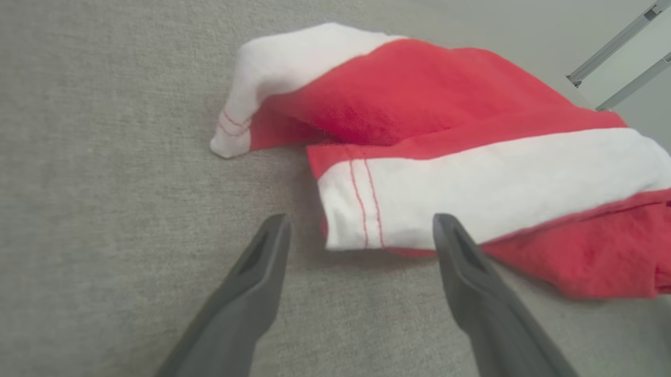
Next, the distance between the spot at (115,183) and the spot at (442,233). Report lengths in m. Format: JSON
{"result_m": 0.101}
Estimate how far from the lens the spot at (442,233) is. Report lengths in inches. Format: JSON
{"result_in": 3.6}
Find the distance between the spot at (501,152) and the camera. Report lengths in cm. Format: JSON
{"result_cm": 13.2}
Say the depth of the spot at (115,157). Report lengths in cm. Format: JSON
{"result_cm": 12.1}
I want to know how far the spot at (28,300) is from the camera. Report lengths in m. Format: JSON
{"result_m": 0.092}
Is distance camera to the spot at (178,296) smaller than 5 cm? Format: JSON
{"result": false}
